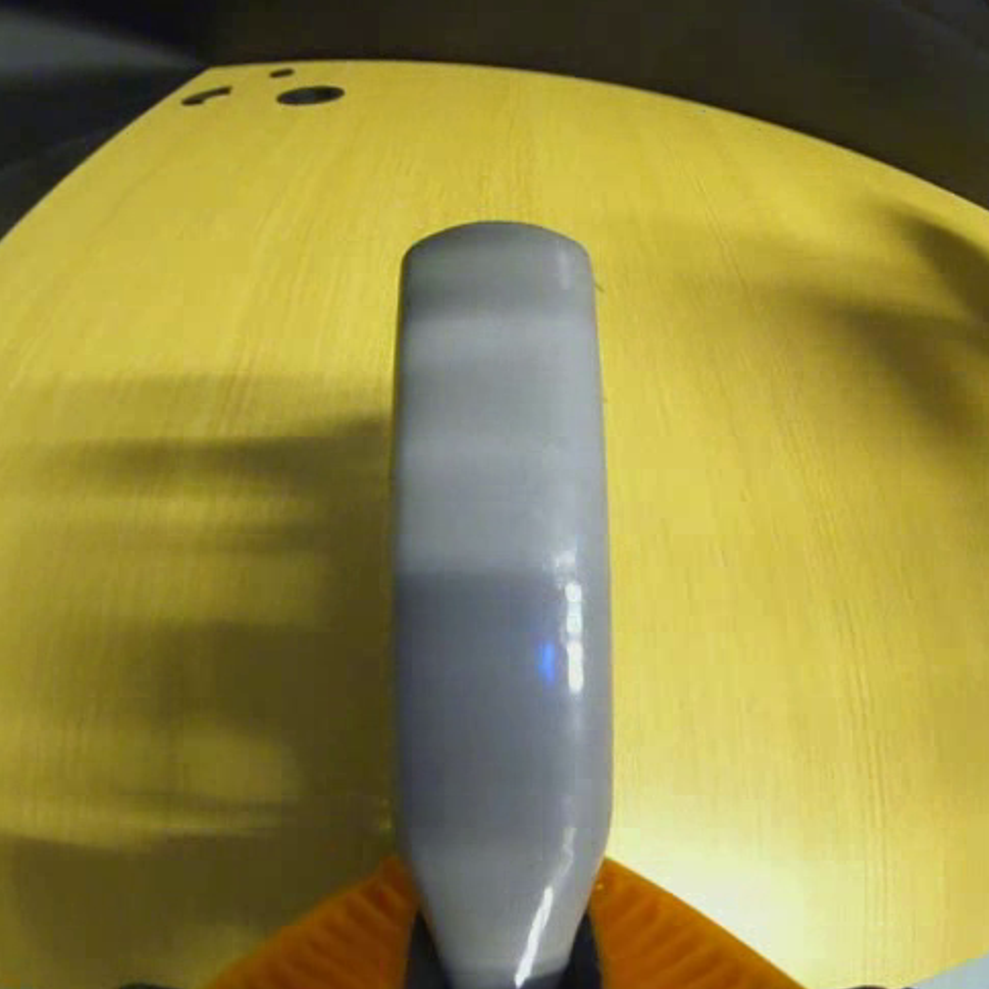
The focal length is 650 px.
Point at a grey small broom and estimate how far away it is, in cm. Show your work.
Location: (500, 571)
Edges: (398, 755), (610, 752)
Span in pixels = √((610 − 398)² + (755 − 752)²) = 212 px
Physical span ≈ 3.0 cm
Distance from the camera = focal length × physical span / span in pixels = 650 × 3.0 / 212 = 9.2 cm
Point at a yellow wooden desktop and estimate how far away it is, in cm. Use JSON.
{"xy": [837, 633], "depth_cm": 18.2}
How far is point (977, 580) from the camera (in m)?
0.201
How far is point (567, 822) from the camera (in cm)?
8.6
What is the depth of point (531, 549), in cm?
9.1
